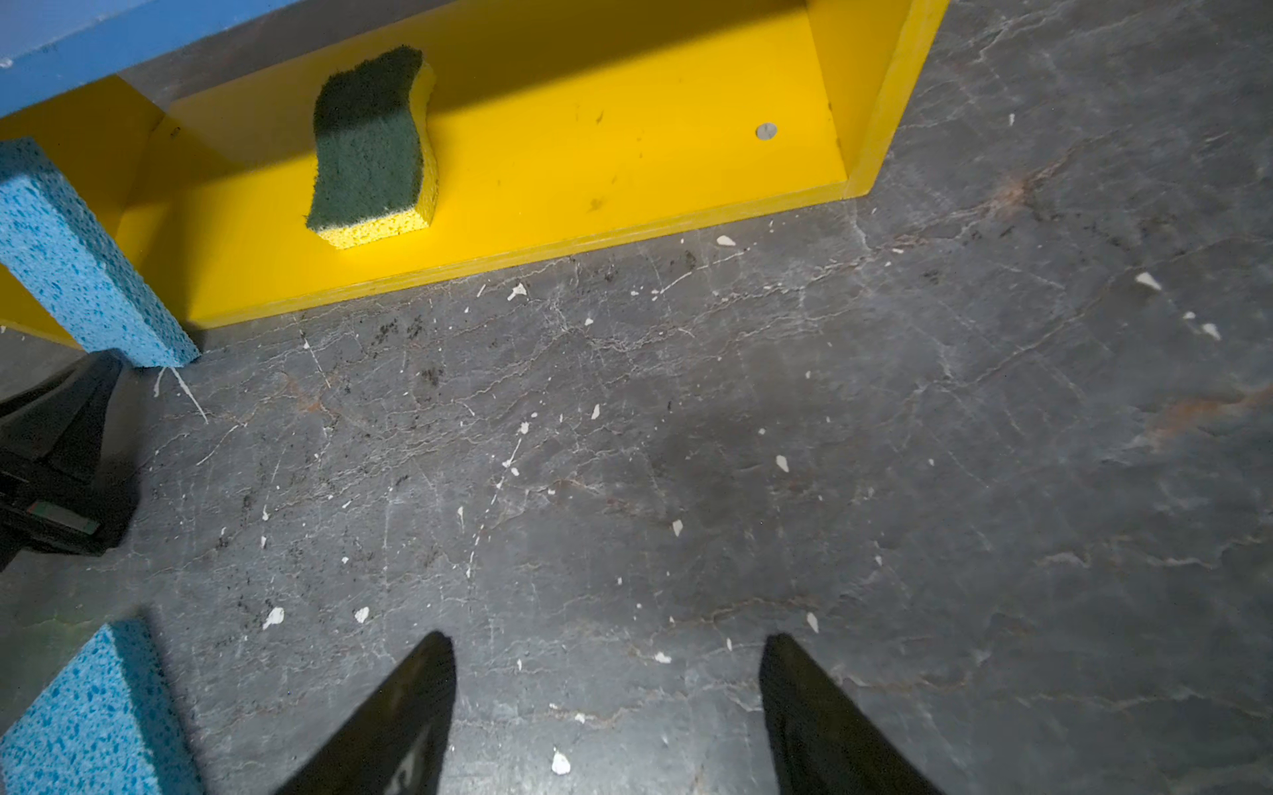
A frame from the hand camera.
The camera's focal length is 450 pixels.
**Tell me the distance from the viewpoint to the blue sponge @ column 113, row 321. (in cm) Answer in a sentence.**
In this image, the depth of the blue sponge @ column 113, row 321 is roughly 26.4 centimetres.

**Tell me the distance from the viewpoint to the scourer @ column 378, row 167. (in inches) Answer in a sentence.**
In camera coordinates, the scourer @ column 378, row 167 has a depth of 9.7 inches.

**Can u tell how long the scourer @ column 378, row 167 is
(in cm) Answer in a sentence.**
A ruler laid along the scourer @ column 378, row 167 would read about 11.1 centimetres.

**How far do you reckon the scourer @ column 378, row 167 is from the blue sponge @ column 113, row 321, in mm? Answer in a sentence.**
The blue sponge @ column 113, row 321 lies at a distance from the scourer @ column 378, row 167 of about 184 millimetres.

